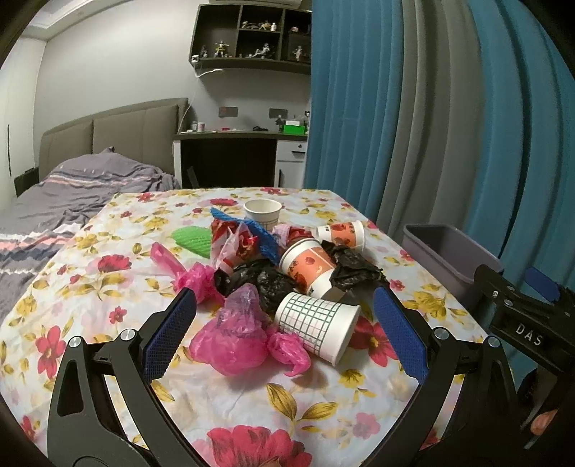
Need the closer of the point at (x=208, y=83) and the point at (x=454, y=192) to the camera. point at (x=454, y=192)
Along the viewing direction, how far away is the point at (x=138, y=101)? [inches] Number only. 56.4
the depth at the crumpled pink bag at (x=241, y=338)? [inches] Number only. 6.8
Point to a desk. (x=237, y=158)
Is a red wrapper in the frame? Yes
